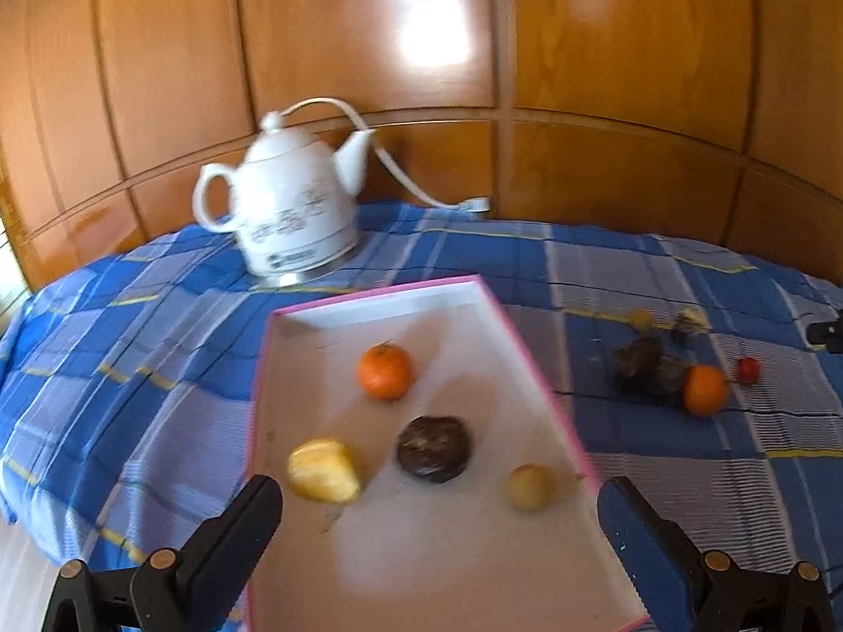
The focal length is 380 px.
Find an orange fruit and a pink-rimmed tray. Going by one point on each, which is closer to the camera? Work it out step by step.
Orange fruit: pixel (385, 374), depth ≈ 25.2 cm
Pink-rimmed tray: pixel (412, 594), depth ≈ 17.2 cm
Comparison: 17.2 < 25.2
Closer to the camera: pink-rimmed tray
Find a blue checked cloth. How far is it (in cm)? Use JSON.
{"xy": [114, 413], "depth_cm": 25.0}
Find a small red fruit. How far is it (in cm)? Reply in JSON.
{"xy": [748, 368], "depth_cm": 26.2}
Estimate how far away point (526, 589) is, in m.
0.171
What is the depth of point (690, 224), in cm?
47.7
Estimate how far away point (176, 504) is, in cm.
20.7
